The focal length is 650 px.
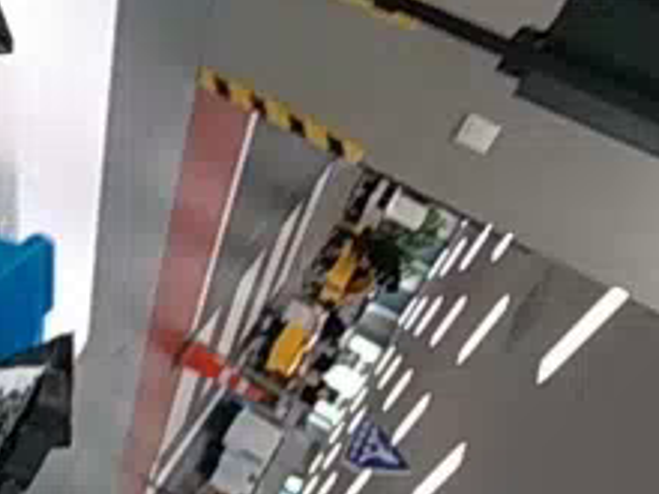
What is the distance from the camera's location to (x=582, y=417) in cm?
442.3

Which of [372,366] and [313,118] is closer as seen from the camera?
[313,118]

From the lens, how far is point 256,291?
6614 millimetres

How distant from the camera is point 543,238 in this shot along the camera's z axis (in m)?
2.635

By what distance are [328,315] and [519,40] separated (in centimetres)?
817.7

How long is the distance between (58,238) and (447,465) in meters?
5.900

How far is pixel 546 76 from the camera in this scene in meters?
1.546

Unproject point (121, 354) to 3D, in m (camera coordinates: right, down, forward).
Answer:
(-1.260, 0.653, 3.799)

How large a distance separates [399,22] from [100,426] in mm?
3159

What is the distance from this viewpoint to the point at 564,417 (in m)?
4.639

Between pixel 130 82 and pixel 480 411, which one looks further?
pixel 480 411

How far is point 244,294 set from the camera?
622.9 centimetres

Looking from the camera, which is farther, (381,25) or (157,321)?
(157,321)

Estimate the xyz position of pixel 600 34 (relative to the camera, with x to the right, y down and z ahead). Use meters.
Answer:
(0.596, -0.476, 1.517)

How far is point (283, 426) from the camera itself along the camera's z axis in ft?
25.910

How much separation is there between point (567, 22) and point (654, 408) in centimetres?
289.8

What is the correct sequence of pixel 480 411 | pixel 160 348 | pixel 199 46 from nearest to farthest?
1. pixel 199 46
2. pixel 160 348
3. pixel 480 411

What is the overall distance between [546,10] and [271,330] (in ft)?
21.545

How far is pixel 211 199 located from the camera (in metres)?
3.894

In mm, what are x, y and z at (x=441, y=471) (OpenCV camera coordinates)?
(996, 2053, 6146)

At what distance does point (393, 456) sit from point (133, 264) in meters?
2.683

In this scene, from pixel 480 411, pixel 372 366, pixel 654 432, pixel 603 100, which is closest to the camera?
pixel 603 100

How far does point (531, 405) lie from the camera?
524.5cm
